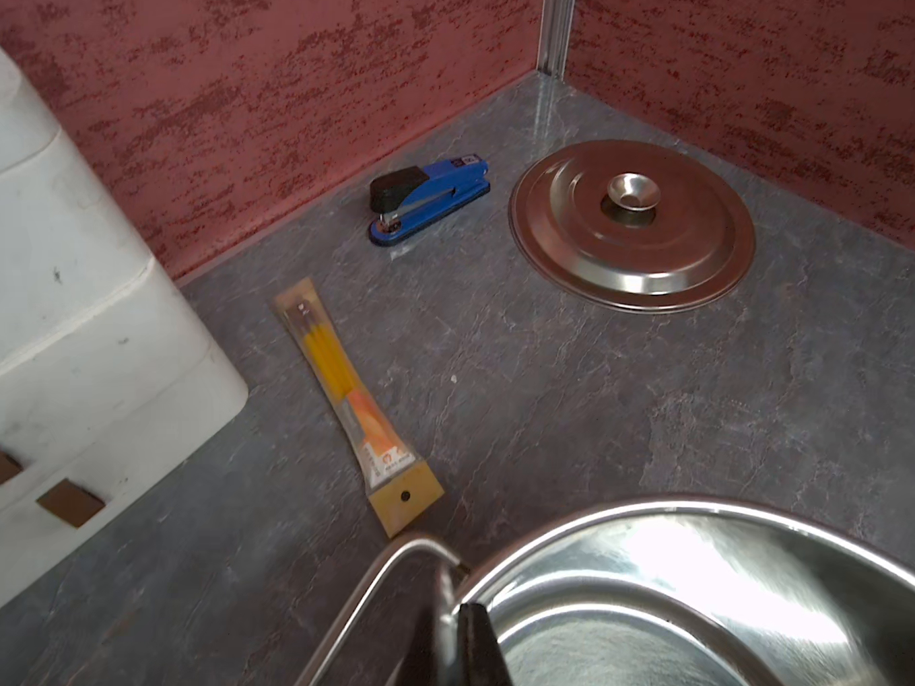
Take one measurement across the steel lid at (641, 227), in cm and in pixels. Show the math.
Physical size ≈ 26.4 cm
Edges: (512, 193), (752, 257)
Size in the image = √((752 − 512)² + (257 − 193)²) = 248 px
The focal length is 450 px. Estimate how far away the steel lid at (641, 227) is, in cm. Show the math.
Depth = focal length × physical size / size in the image = 450 × 26.4 / 248 = 47.9 cm
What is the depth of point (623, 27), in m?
0.637
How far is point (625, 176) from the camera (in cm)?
50.3
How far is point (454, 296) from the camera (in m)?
0.461
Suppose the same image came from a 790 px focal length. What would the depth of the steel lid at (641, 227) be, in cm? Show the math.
Depth = focal length × physical size / size in the image = 790 × 26.4 / 248 = 84.1 cm
